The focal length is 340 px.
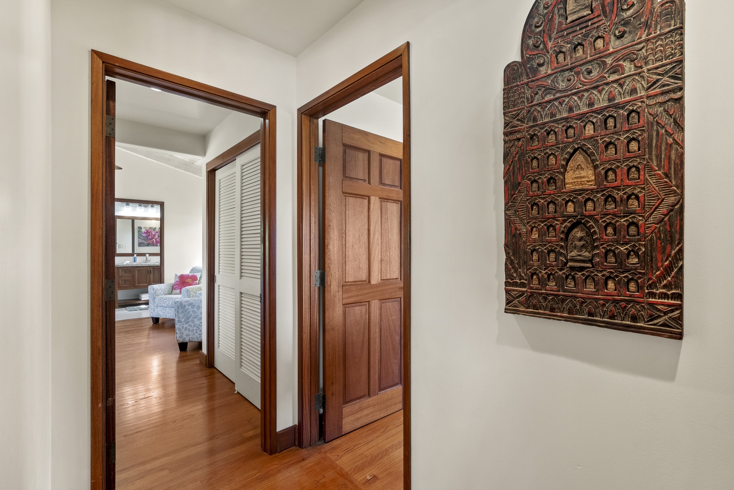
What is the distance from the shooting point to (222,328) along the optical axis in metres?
3.45

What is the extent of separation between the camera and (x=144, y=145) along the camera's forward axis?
3.74 m

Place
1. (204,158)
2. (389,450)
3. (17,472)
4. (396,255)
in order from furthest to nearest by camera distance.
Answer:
1. (204,158)
2. (396,255)
3. (389,450)
4. (17,472)

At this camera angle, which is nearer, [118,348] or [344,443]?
[344,443]

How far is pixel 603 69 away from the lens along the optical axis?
3.10 ft

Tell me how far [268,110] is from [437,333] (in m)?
1.68

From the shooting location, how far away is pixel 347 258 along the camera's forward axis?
228 cm

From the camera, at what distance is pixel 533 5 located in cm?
110

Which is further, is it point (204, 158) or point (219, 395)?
point (204, 158)

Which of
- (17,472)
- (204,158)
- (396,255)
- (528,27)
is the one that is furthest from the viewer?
(204,158)

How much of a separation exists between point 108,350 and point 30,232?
0.82m

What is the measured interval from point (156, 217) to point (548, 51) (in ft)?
26.5

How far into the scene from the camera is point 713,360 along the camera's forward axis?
2.64 feet

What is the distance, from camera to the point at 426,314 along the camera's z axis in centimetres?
144

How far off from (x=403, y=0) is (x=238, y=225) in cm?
222

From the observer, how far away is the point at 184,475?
1.91 m

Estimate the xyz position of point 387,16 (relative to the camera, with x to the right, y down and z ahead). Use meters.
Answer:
(0.10, -1.10, 1.63)

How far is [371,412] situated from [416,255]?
151cm

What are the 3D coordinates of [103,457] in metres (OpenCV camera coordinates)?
(-1.19, 0.96, 1.53)

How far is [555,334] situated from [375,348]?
156 centimetres

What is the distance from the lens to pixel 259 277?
279 cm

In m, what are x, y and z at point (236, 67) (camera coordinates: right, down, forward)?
(-0.77, -1.05, 2.02)

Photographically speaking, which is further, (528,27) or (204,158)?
(204,158)
